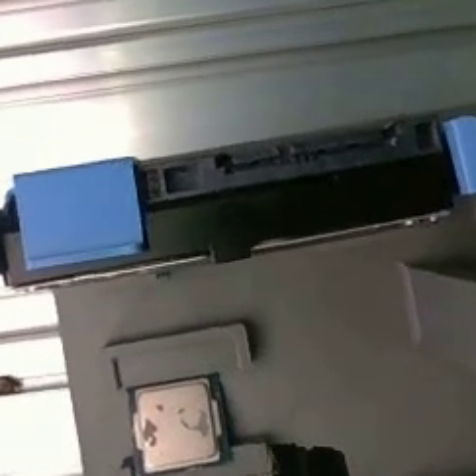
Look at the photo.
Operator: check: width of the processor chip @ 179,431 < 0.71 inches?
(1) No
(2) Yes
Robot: (1)
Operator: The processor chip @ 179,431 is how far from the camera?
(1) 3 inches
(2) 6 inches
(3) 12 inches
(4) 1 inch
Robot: (3)
